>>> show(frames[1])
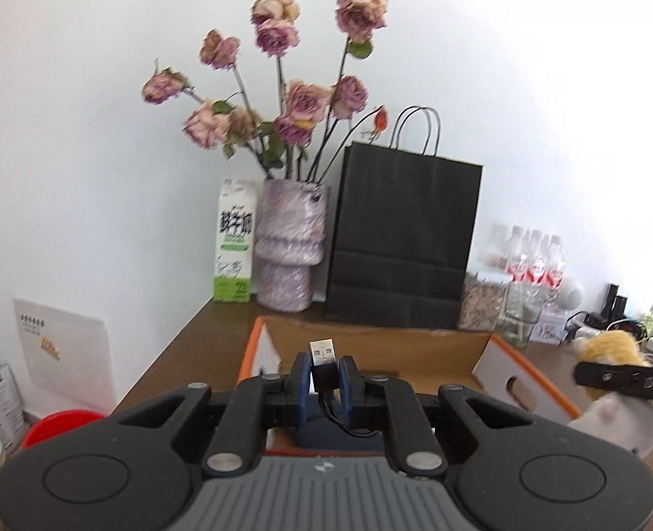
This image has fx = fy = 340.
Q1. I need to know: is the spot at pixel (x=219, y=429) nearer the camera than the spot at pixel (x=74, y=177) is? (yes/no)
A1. Yes.

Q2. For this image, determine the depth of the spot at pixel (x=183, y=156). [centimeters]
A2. Around 68.4 centimeters.

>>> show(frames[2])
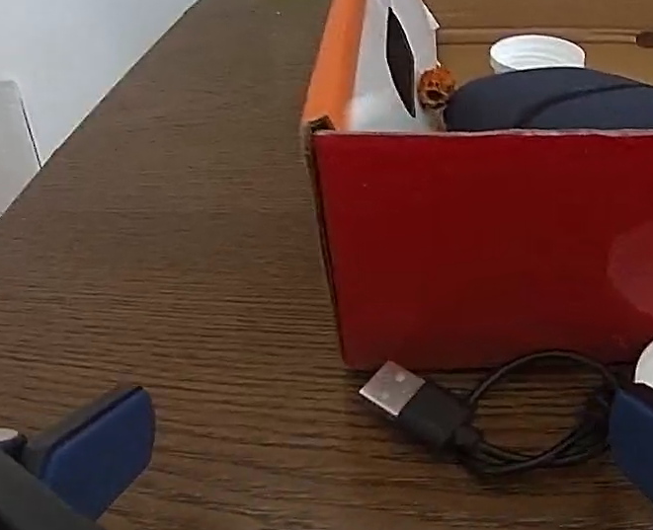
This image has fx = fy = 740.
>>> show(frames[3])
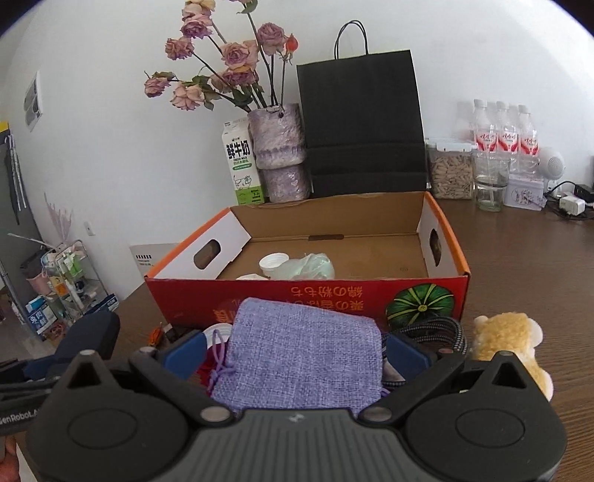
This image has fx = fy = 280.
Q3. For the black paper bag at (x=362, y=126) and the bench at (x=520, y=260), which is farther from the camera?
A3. The black paper bag.

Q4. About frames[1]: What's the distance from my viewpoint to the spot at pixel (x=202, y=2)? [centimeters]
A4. Around 59.4 centimeters.

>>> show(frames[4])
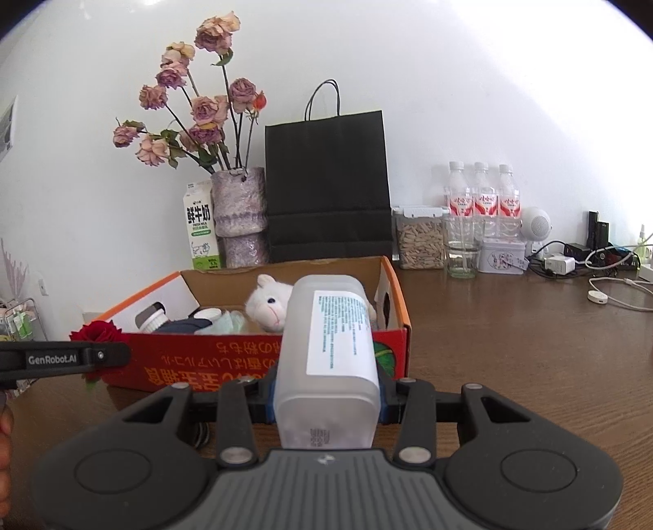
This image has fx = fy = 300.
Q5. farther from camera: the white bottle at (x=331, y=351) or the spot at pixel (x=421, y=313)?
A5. The spot at pixel (x=421, y=313).

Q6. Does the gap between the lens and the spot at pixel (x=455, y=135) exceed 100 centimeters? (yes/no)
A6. No.

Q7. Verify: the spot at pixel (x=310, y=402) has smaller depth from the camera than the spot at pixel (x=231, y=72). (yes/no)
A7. Yes.

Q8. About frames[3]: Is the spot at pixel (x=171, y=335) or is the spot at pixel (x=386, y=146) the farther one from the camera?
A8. The spot at pixel (x=386, y=146).

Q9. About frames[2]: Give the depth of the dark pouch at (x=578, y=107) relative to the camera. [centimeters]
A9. Around 20.9 centimeters.

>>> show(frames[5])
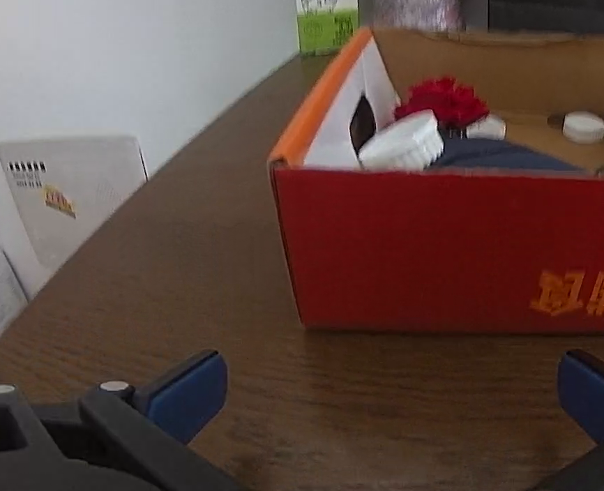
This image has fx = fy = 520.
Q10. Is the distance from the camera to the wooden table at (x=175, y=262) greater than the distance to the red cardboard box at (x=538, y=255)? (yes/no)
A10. Yes.

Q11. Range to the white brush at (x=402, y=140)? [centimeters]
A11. Around 23.2 centimeters.

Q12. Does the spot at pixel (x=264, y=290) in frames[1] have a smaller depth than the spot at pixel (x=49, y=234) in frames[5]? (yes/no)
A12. Yes.

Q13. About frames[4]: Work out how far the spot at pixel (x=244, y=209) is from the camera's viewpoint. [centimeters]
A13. Around 62.1 centimeters.

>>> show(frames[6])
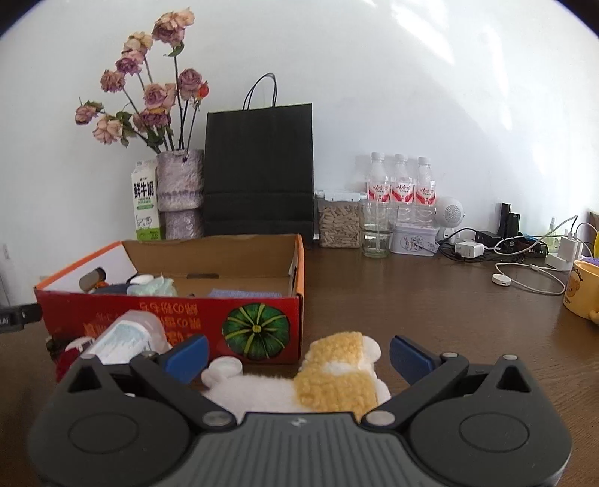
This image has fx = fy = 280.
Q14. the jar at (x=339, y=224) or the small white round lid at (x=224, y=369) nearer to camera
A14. The small white round lid.

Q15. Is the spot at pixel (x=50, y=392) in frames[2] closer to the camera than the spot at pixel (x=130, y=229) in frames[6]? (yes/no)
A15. Yes.

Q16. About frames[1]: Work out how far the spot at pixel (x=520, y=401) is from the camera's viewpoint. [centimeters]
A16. Around 34.7 centimeters.

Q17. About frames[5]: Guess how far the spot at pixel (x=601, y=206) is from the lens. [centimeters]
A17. Around 14.0 centimeters.

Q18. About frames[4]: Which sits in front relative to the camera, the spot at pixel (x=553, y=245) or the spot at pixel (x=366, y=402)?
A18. The spot at pixel (x=366, y=402).

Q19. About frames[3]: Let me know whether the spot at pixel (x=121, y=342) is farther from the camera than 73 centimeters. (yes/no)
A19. No.

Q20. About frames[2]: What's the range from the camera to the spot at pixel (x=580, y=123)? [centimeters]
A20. Around 20.3 centimeters.

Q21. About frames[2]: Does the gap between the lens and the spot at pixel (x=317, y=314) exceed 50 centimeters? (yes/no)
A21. No.

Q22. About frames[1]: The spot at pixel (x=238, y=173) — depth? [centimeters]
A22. Around 69.4 centimeters.

